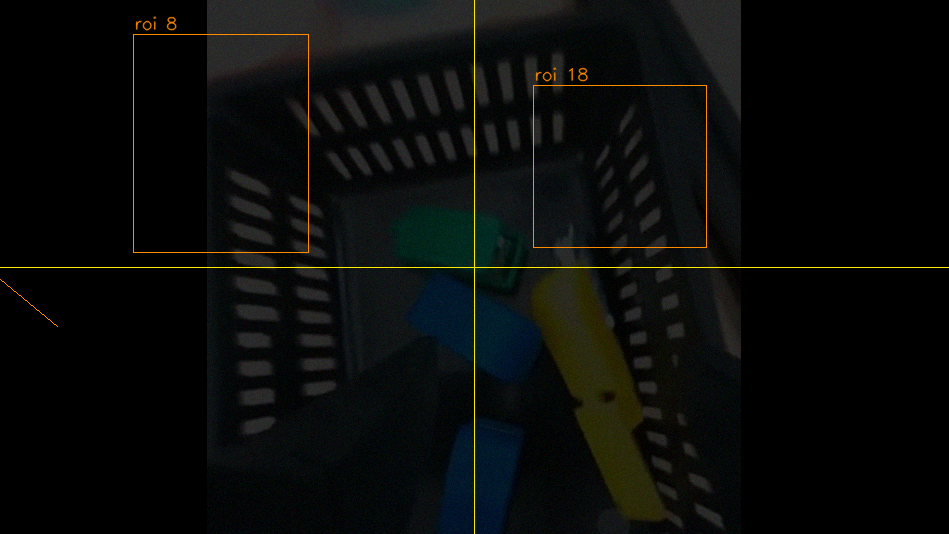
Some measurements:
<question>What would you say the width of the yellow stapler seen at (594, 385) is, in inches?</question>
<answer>about 0.7 inches</answer>
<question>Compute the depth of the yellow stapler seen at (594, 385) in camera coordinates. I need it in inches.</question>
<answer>about 5.7 inches</answer>
